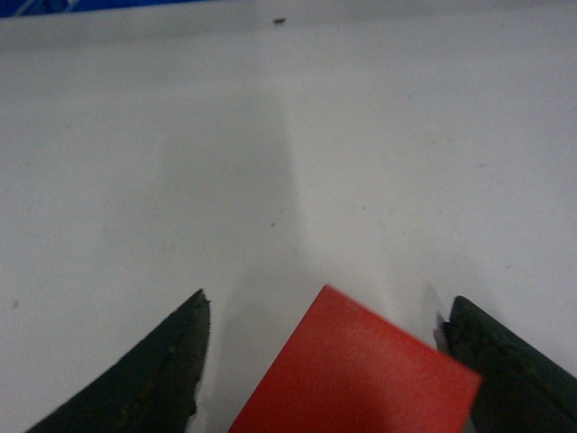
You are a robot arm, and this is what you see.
| the spot at pixel 96,141 camera depth | 14.4 cm |
| the spot at pixel 63,114 vs the spot at pixel 376,353 depth delta | 8.2 cm |
| shallower of the spot at pixel 80,235 and the spot at pixel 548,106 | The spot at pixel 80,235 |
| farther of the spot at pixel 462,122 and the spot at pixel 134,309 | The spot at pixel 462,122 |
